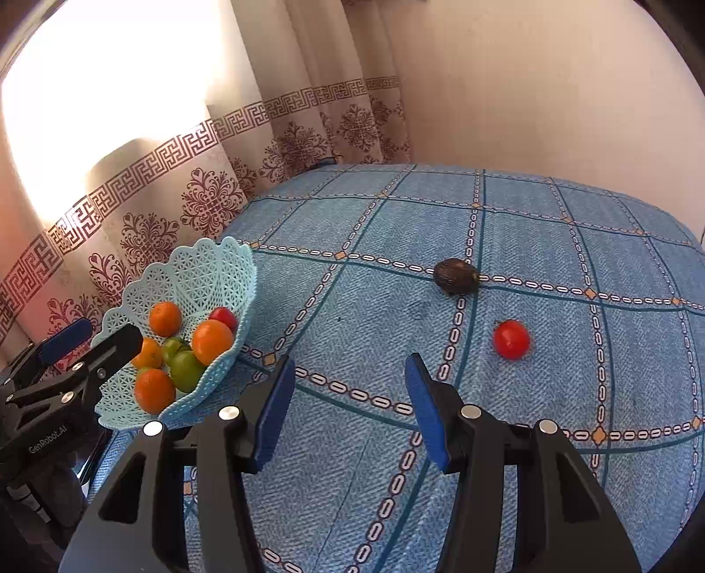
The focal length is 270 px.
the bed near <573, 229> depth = 22.8 centimeters
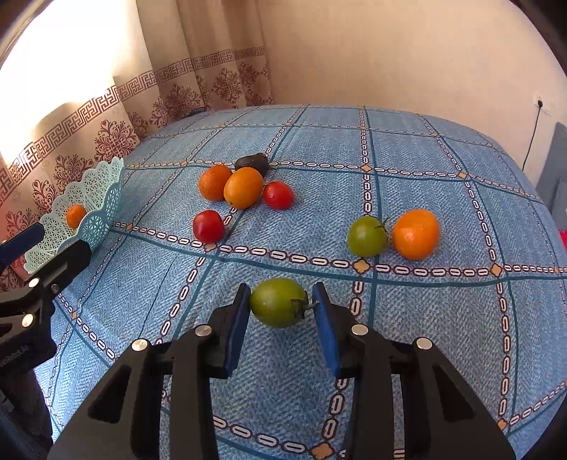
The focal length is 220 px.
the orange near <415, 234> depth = 12.9 centimeters
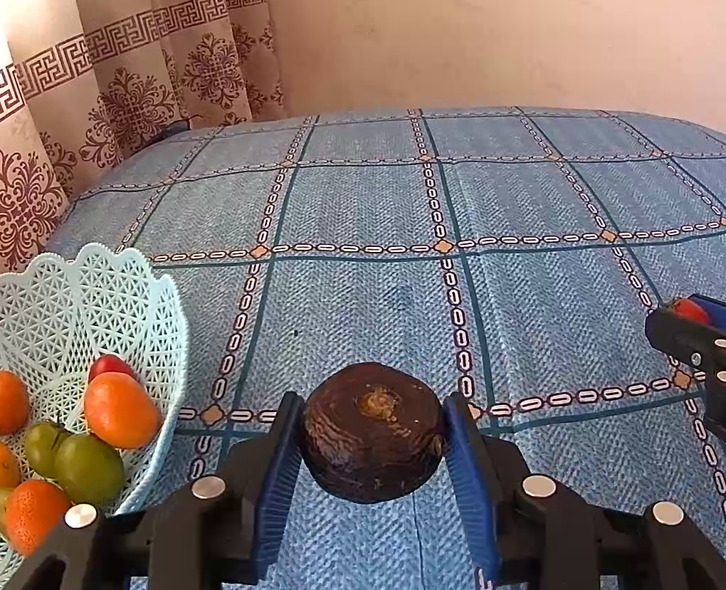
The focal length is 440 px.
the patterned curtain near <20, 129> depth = 30.5 centimeters
